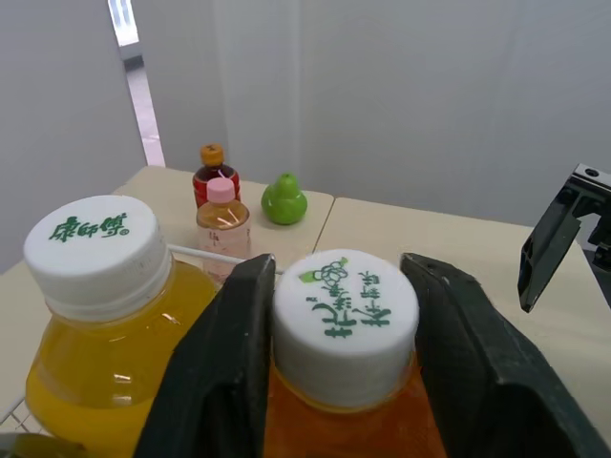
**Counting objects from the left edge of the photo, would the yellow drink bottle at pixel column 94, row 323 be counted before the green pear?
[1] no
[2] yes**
2

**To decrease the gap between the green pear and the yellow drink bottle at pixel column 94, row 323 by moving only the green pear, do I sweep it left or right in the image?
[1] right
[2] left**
2

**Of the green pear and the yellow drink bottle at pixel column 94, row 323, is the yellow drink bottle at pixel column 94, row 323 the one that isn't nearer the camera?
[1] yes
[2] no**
2

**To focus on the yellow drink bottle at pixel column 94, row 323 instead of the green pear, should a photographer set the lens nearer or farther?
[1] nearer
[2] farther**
1

